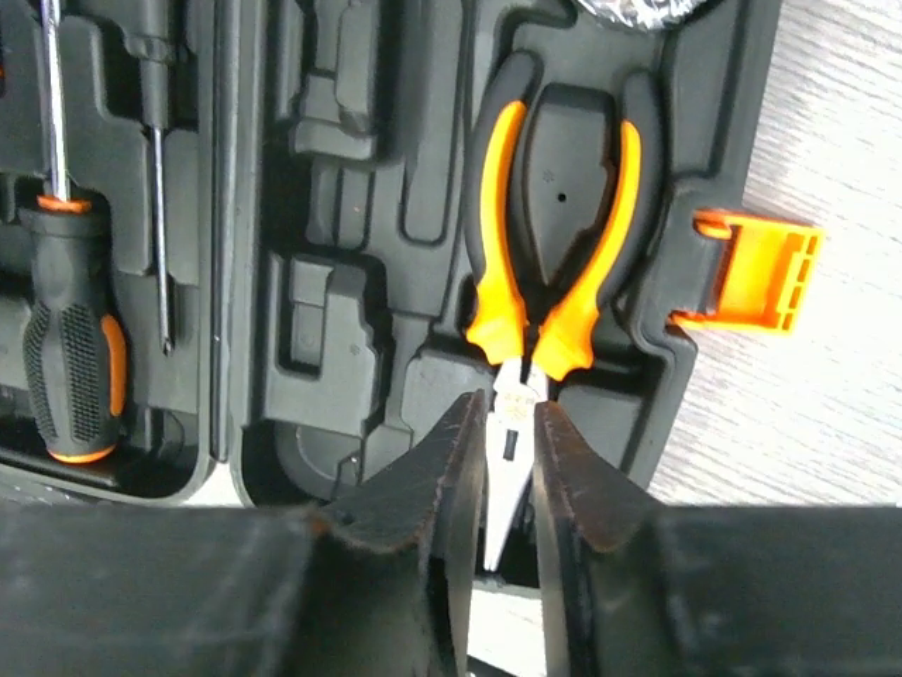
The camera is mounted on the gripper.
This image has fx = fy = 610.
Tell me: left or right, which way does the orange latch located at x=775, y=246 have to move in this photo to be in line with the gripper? Left.
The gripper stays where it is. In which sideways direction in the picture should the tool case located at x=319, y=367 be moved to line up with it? Right.
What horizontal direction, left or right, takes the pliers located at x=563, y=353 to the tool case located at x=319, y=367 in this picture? Left.
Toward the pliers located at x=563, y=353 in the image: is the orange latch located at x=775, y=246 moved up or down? Down.
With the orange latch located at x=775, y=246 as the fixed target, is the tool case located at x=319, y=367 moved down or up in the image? Up.
